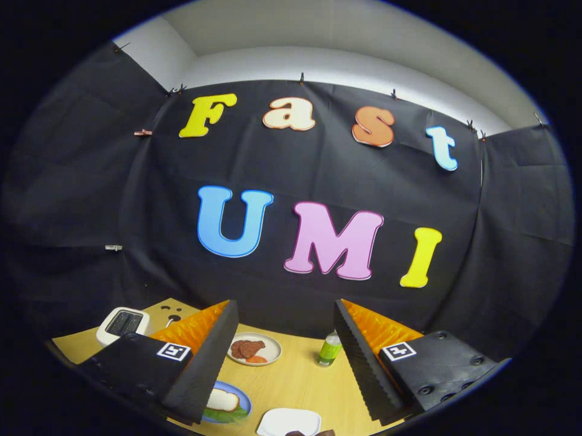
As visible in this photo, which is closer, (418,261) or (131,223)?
(418,261)

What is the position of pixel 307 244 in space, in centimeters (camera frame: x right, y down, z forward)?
(6.4, 11.9, 75.7)

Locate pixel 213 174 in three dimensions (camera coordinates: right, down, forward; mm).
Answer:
(-350, -229, 838)

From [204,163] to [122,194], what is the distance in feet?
1.89

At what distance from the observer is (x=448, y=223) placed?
708 millimetres

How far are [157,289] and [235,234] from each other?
634 millimetres

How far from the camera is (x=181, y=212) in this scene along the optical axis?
0.84 meters

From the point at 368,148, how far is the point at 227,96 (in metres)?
0.85

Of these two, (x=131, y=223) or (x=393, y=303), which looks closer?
(x=393, y=303)

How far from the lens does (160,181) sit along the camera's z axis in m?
0.88

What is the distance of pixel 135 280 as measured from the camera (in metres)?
0.85

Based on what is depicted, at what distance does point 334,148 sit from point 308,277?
2.075 feet

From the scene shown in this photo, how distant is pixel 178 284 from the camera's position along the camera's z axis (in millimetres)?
850

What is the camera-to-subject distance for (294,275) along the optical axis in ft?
2.50

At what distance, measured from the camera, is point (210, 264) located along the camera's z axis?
810 millimetres

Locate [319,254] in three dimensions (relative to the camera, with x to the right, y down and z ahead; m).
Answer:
(0.111, 0.162, 0.750)

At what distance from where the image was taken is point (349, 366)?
468mm

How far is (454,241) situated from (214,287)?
1.15 meters

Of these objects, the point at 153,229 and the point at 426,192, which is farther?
the point at 153,229

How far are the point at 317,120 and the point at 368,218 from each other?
1.859 ft

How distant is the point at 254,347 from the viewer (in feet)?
1.77
